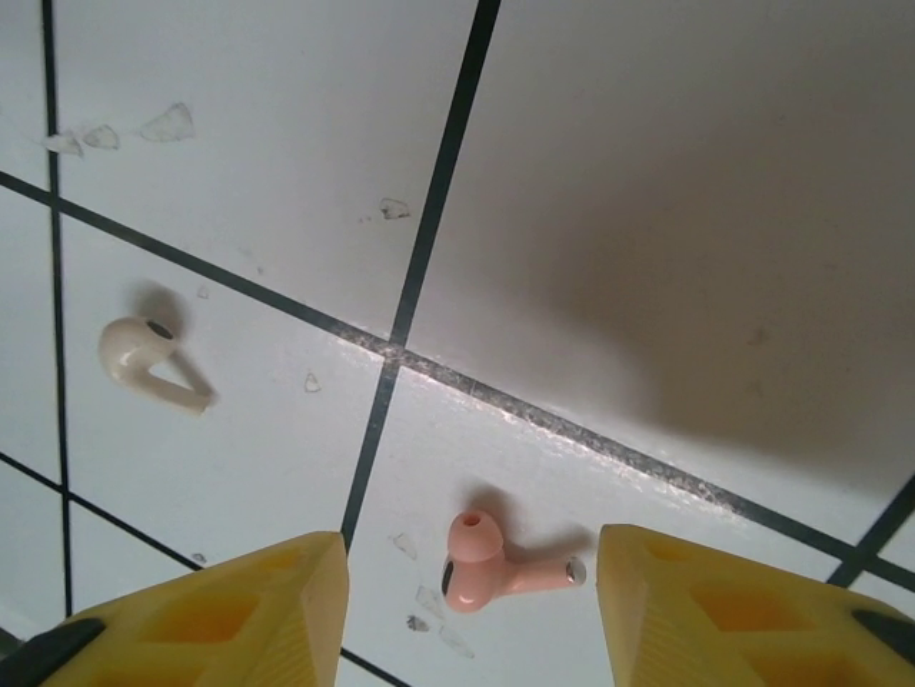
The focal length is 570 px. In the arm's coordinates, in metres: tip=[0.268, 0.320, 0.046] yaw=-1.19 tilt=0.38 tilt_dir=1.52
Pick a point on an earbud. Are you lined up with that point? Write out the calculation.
Earbud: pixel (478, 576)
Spot straight below the gripper: (521, 462)
Offset right in the picture ≈ -0.007 m
Offset up in the picture ≈ -0.026 m
Picture right, in the arm's axes = (cos(yaw), sin(yaw)) = (cos(-1.19), sin(-1.19)) = (0.372, -0.928)
Picture up, in the arm's axes = (-sin(yaw), cos(yaw)) = (0.928, 0.372)
Move = offset right × picture right + offset up × picture up = -0.007 × (0.372, -0.928) + (-0.026) × (0.928, 0.372) = (-0.027, -0.003) m
Target = tip + move = (0.268, 0.320) + (-0.027, -0.003) = (0.241, 0.317) m
Distance to move = √((-0.027)² + (-0.003)²) = 0.027 m
Lined up (within 0.02 m)? 0.027 ≥ 0.02, so no
